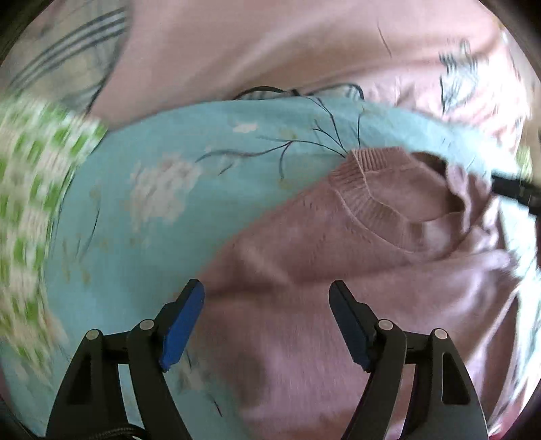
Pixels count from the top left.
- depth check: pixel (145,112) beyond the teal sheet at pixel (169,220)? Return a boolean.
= true
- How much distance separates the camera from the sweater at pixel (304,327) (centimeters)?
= 13.4
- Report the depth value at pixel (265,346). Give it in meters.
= 0.128
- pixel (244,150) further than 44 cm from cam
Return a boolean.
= false
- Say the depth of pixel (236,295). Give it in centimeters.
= 14.8
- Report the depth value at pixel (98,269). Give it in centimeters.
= 14.9
